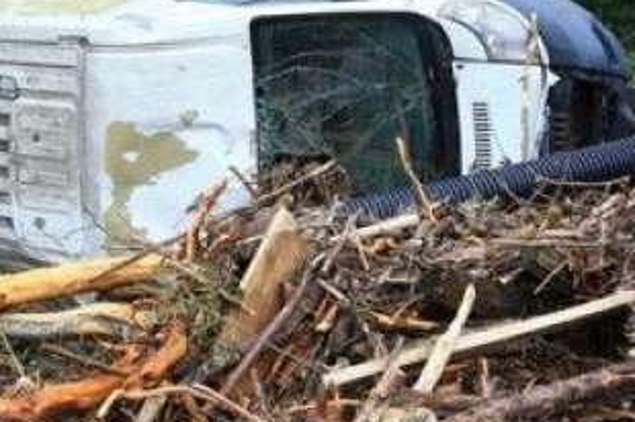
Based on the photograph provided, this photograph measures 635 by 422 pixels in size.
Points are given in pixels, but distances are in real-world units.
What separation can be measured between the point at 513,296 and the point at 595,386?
55cm

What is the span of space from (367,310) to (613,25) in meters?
13.7

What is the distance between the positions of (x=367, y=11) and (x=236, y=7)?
1.68ft

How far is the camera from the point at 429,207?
3521mm

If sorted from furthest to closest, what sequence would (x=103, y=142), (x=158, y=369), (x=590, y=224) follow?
(x=103, y=142)
(x=590, y=224)
(x=158, y=369)

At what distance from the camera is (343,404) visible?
9.07 ft

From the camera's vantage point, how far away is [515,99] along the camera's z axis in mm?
4899

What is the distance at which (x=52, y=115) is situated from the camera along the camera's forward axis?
14.3ft

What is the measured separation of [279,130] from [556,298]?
1.59m

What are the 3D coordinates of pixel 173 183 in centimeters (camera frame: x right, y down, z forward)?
(-49, -9, 427)

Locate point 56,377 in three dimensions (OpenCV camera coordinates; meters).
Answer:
(-0.68, 0.43, 3.34)

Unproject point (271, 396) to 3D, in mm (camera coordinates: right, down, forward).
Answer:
(-105, 417, 2917)

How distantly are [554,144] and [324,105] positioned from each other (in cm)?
103

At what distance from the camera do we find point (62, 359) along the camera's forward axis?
3.55 meters

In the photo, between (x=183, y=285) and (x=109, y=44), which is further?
(x=109, y=44)

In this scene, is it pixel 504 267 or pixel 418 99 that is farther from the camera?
pixel 418 99

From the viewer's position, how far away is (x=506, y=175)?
4.43 m

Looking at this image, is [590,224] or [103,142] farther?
[103,142]

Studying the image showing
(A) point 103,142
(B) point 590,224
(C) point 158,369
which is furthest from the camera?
(A) point 103,142

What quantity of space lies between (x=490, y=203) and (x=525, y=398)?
1.13 m

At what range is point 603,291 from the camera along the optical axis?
3251 mm

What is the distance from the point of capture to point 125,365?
2.98 meters

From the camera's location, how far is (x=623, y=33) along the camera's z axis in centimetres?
1602
